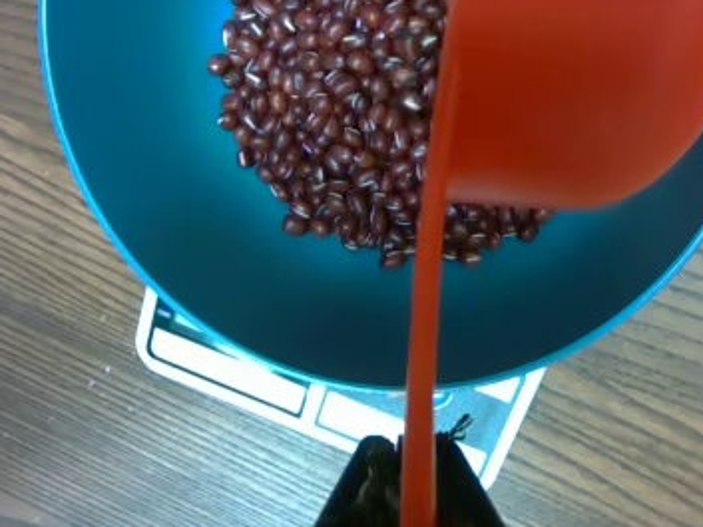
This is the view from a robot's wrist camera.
Less than 21 cm from the camera: is that where the spot at (234, 496) is?
Answer: No
Less than 22 cm from the camera: is that where the bowl located at (134, 179) is?
Answer: Yes
Less than 32 cm from the camera: is that where the spot at (327, 52) is?
Answer: Yes
Less than 21 cm from the camera: is that where the spot at (82, 187) is?
Answer: Yes
Less than 10 cm from the camera: is that where the spot at (325, 209) is?
Answer: No
Less than 70 cm from the camera: is that where the spot at (14, 102) is?
Answer: Yes
At what distance from the camera does the spot at (239, 80) appear? Roughly is fine.
Answer: Approximately 21 cm
